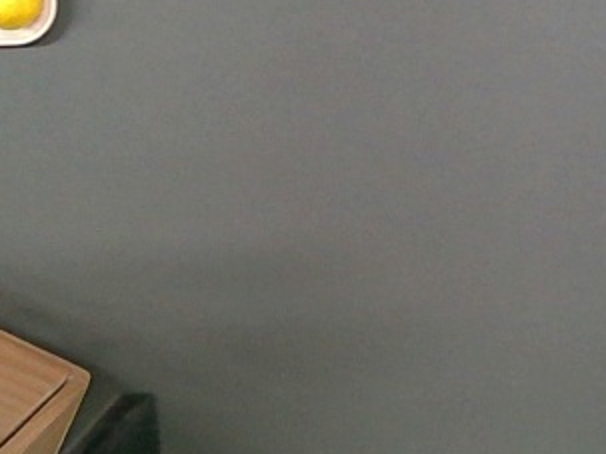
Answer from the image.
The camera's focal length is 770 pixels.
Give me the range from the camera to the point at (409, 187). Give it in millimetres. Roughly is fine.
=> 651 mm.
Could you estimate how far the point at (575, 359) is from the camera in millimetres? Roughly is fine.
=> 672 mm.
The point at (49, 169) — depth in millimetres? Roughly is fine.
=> 694 mm.
